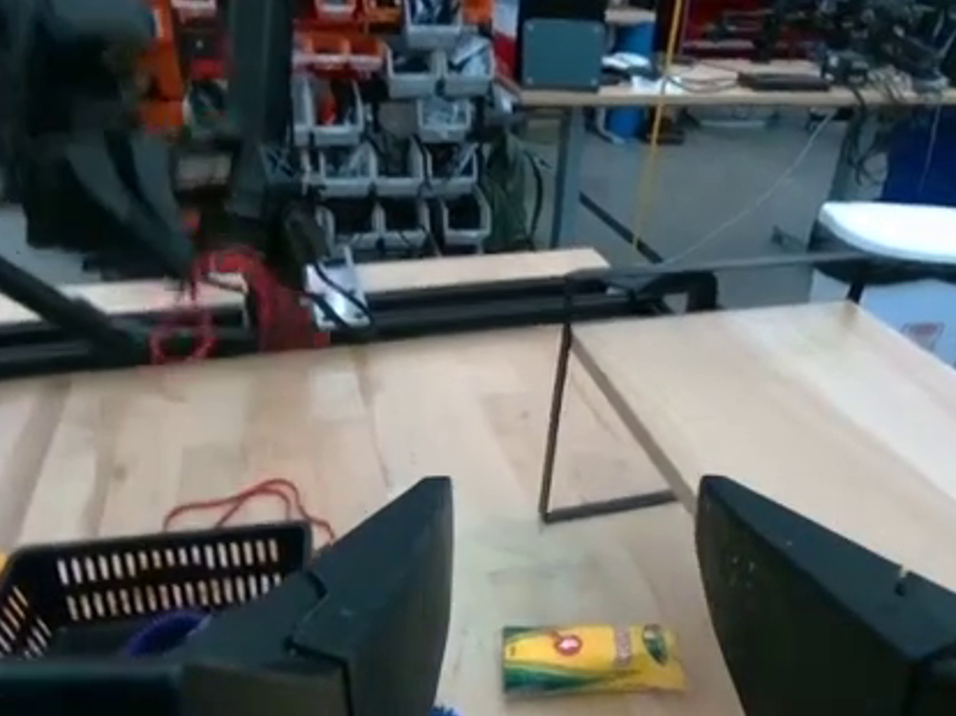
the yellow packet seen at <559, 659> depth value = 39 cm.
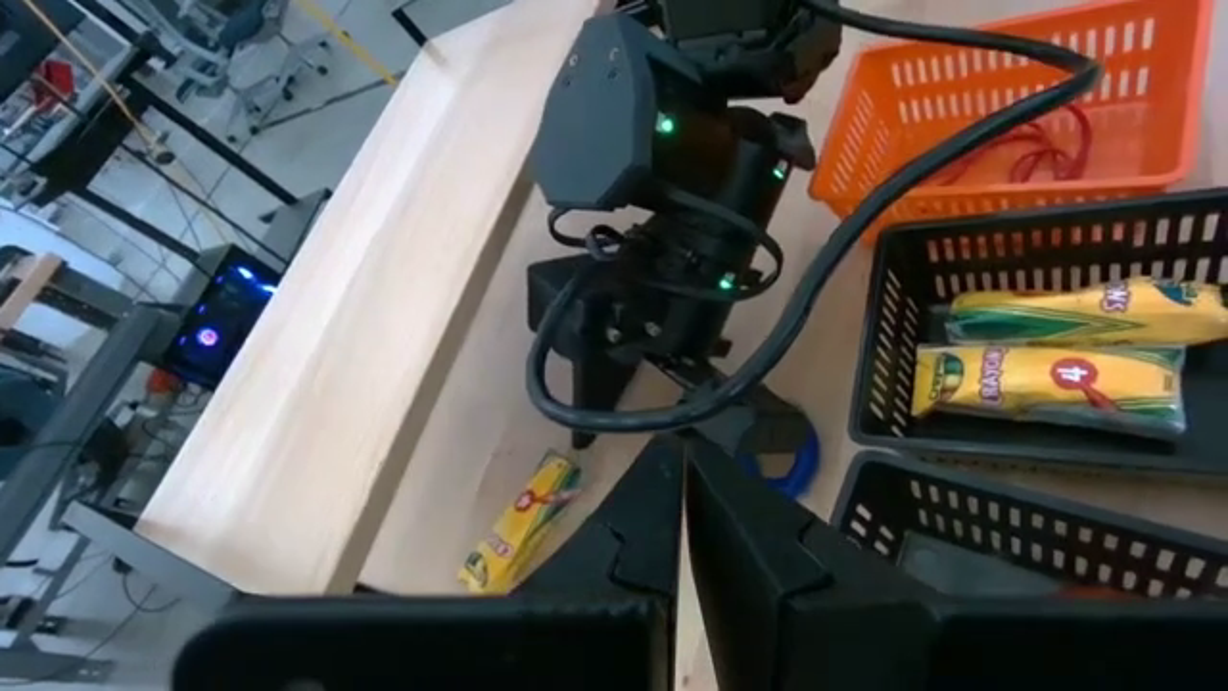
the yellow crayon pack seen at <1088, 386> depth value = 24 cm.
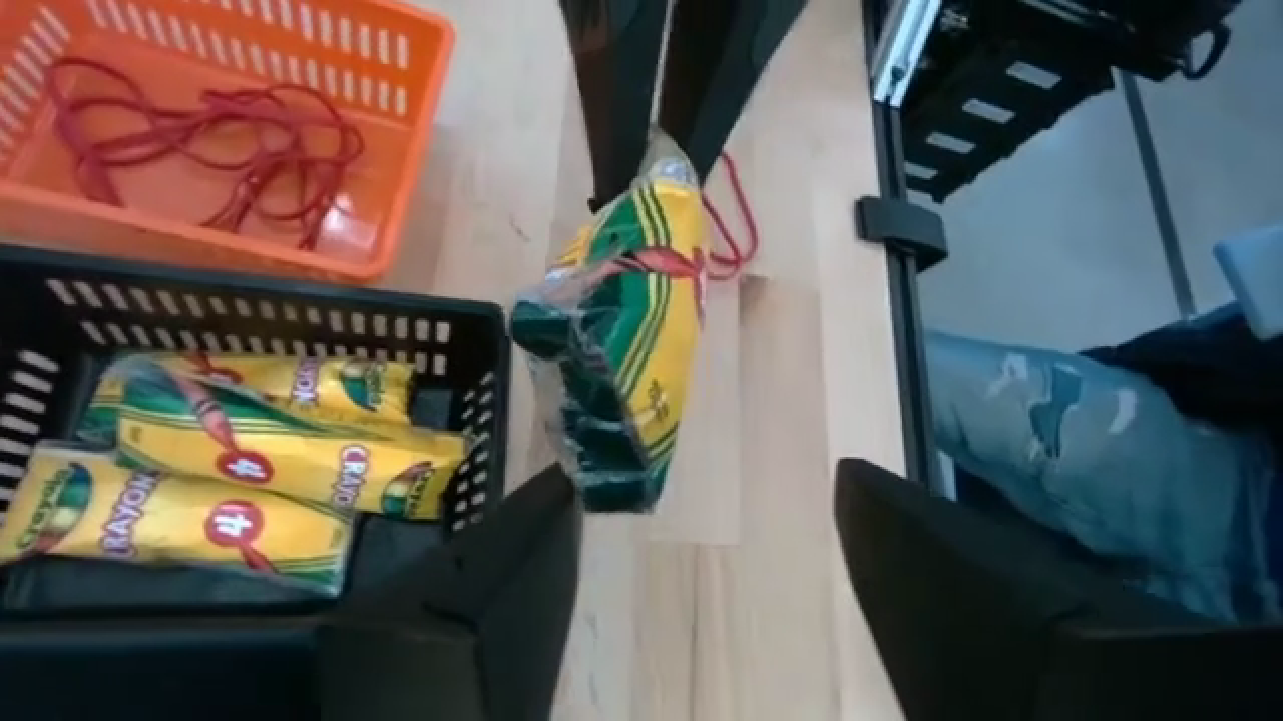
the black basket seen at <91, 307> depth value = 20 cm.
